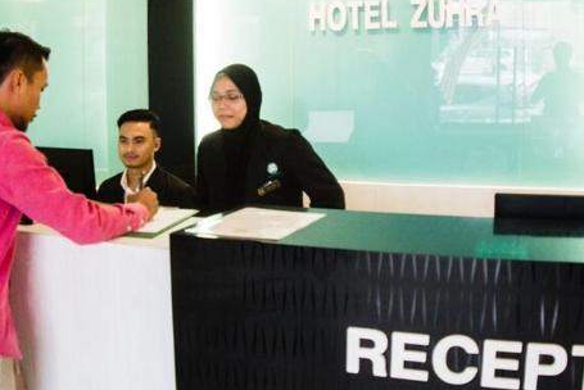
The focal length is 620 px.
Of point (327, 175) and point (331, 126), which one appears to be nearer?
point (327, 175)

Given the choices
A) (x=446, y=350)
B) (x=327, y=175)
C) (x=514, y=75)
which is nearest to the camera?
(x=446, y=350)

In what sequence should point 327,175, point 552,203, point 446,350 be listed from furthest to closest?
point 327,175 > point 552,203 > point 446,350

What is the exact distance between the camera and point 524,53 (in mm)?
3842

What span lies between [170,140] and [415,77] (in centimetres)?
182

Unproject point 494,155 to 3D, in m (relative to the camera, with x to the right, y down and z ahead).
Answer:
(1.29, -0.26, 3.98)

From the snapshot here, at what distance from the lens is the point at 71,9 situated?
12.2 feet

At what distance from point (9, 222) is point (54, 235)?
165 mm

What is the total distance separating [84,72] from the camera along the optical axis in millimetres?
3880

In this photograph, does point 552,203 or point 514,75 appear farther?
point 514,75

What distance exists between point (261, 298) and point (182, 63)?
3.10 meters

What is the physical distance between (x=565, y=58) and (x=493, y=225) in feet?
8.19

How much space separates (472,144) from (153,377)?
2750 mm

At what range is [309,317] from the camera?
161 centimetres

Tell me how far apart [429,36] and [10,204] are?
2.94 meters

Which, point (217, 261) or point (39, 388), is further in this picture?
point (39, 388)

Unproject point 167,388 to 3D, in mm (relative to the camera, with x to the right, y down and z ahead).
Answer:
(-362, 549, 1901)

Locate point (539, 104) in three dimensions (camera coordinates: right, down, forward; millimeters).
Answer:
(1543, -573, 3865)

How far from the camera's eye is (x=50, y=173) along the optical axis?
1.78 metres

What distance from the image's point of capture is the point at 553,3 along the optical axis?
377 cm

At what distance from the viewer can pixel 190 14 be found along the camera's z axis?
4.37m

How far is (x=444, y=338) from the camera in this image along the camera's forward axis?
1.52m

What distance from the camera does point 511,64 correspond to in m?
3.86
